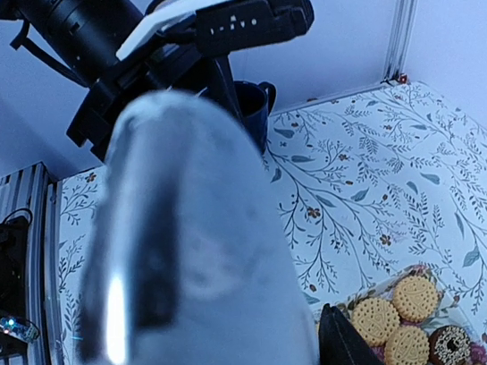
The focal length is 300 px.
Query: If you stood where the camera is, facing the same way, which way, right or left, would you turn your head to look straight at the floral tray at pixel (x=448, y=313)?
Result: Right
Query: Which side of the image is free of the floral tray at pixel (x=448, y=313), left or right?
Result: Left
